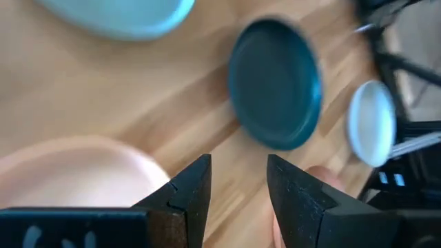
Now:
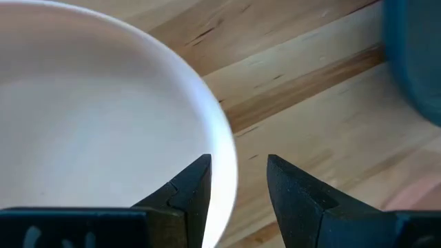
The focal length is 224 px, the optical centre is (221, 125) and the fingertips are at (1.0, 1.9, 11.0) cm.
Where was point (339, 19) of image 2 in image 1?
[212, 110]
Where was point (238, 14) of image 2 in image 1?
[162, 121]
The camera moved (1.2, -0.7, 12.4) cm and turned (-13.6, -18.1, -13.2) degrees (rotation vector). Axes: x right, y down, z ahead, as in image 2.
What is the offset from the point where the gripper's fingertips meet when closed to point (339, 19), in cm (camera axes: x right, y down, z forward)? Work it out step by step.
Same point in image 1: (212, 110)
Lens distortion: small
Without the rotation = (212, 110) rotated by (13.6, 18.1, 13.2) degrees = (296, 60)
Parallax in x = 296 - 339 = -43 px
Pixels from centre = 296 - 221 = 75 px
Depth = (focal length * move right - pixels from centre * move ahead) / parallax = (224 * 1.2 - 75 * 12.4) / (-43) = (268.8 - 930) / (-43) = -661.2 / (-43) = 15.4 cm
Right of the camera = (x - centre x) * depth / focal length = (339 - 221) * 15.4 / 224 = 8.1 cm
Down from the camera = (y - centre y) * depth / focal length = (19 - 125) * 15.4 / 224 = -7.3 cm
From the fingertips = (right, down, depth) - fingertips = (8.1, -7.3, 15.4) - (1.0, 1.9, 11.0) = (7.1, -9.2, 4.4) cm
Between the fingers? no
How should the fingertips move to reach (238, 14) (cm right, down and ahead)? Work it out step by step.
Same point in image 1: (162, 121)
Lens distortion: small
Without the rotation = (162, 121) rotated by (13.6, 18.1, 13.2) degrees = (242, 62)
Parallax in y = 62 - 14 = 48 px
Pixels from centre = 62 - 125 = -63 px
Depth = (focal length * move down - pixels from centre * move ahead) / parallax = (224 * (-0.7) - (-63) * 12.4) / 48 = (-156.8 - (-781.2)) / 48 = 624.4 / 48 = 13.0 cm
Right of the camera = (x - centre x) * depth / focal length = (238 - 221) * 13.0 / 224 = 1.0 cm
Down from the camera = (y - centre y) * depth / focal length = (14 - 125) * 13.0 / 224 = -6.4 cm
From the fingertips = (right, down, depth) - fingertips = (1.0, -6.4, 13.0) - (1.0, 1.9, 11.0) = (0.0, -8.3, 2.0) cm
Between the fingers? no
